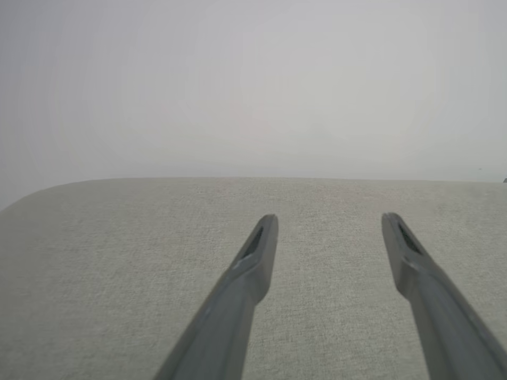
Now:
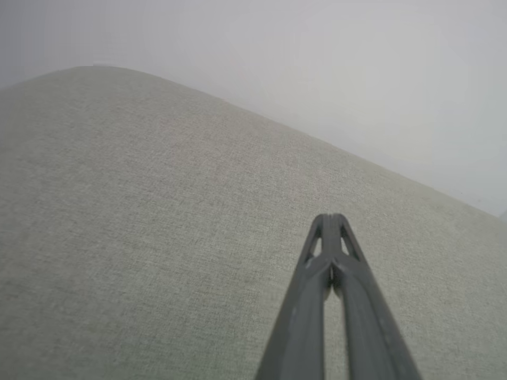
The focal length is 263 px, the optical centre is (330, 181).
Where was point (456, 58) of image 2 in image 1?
[402, 39]
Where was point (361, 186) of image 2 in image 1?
[347, 224]
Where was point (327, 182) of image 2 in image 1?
[307, 239]
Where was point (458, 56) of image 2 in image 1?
[403, 36]
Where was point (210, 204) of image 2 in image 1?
[166, 343]
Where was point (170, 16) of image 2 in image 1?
[91, 111]
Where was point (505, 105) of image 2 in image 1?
[471, 66]
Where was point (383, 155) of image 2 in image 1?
[366, 162]
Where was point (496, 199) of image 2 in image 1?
[499, 160]
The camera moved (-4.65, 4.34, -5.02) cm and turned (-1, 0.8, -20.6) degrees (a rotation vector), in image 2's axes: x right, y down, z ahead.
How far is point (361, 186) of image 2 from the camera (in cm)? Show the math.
In image 1: (347, 224)
Lens distortion: small
With the camera's turn undone = (347, 224) rotated by (1, -0.8, 20.6) degrees = (328, 222)
Parallax in y = 222 - 186 = 36 px
Pixels from centre = 222 - 181 = 41 px
Depth = (focal length × move down - pixels from centre × move ahead) / parallax = (263 × 4.34 - 41 × (-5.02)) / 36 = (1141.42 - (-205.82)) / 36 = 1347.24 / 36 = 37.4 cm
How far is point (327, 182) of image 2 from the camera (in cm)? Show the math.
In image 1: (307, 239)
Lens distortion: small
With the camera's turn undone = (307, 239) rotated by (1, -0.8, 20.6) degrees = (285, 222)
Parallax in x = 285 - 327 = -42 px
Pixels from centre = 285 - 330 = -45 px
Depth = (focal length × move right - pixels from centre × move ahead) / parallax = (263 × (-4.65) - (-45) × (-5.02)) / (-42) = (-1222.95 - 225.9) / (-42) = -1448.85 / (-42) = 34.5 cm
